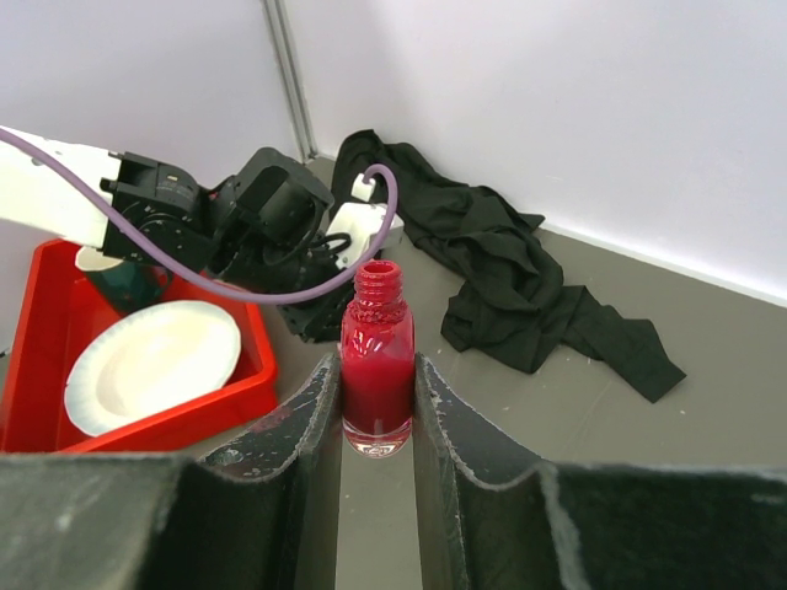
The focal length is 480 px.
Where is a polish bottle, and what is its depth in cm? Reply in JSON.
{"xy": [378, 331], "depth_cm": 12.4}
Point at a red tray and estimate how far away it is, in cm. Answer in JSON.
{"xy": [64, 312], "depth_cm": 71.8}
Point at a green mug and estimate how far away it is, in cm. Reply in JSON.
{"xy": [129, 285], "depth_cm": 66.3}
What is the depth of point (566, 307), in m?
0.617
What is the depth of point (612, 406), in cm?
53.1
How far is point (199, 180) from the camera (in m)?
0.919
